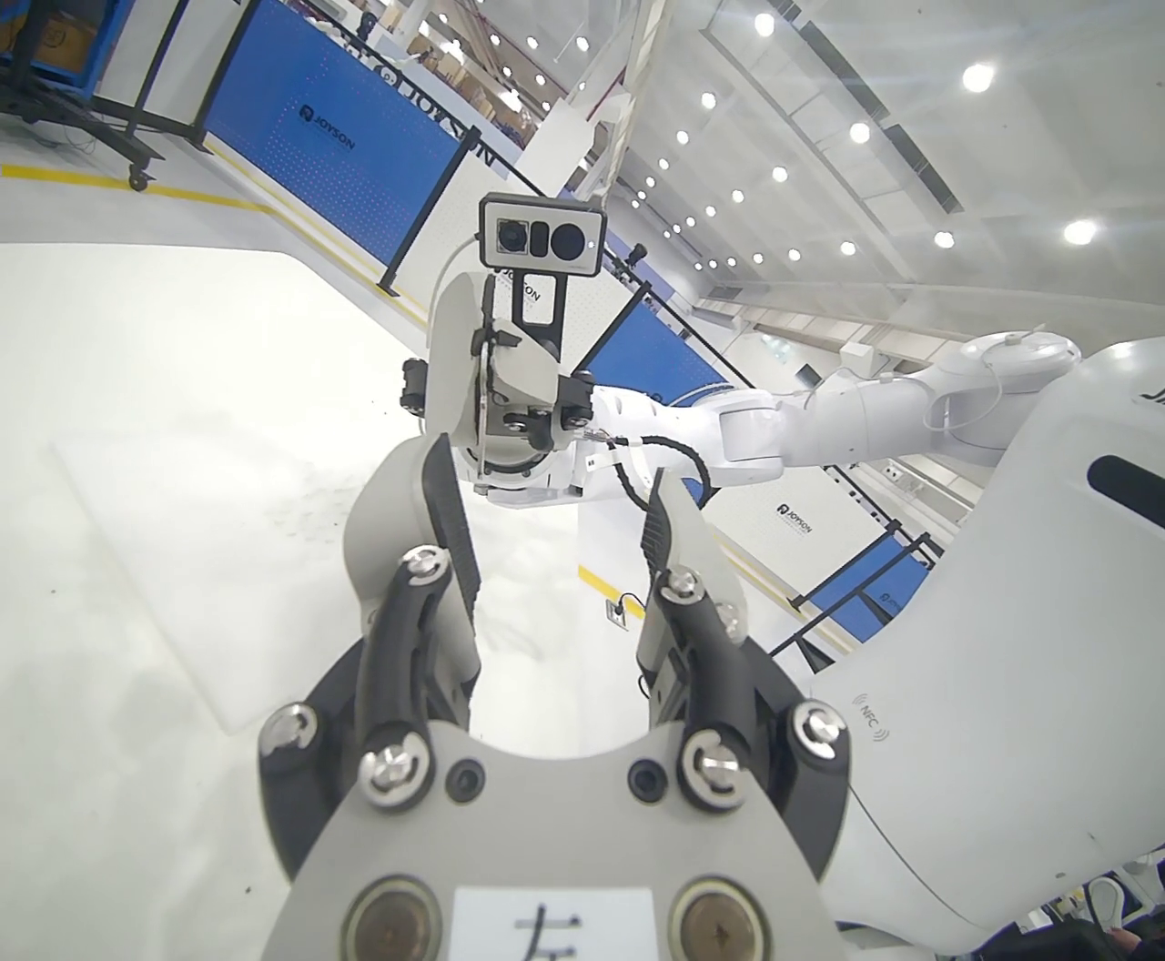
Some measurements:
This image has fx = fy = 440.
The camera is 0.257 m above the table.
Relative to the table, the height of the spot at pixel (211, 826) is 0.000 m.
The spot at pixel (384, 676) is 0.193 m above the table.
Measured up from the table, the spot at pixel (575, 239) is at 0.271 m.
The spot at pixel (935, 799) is 0.188 m above the table.
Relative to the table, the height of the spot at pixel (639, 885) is 0.213 m.
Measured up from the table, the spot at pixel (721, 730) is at 0.225 m.
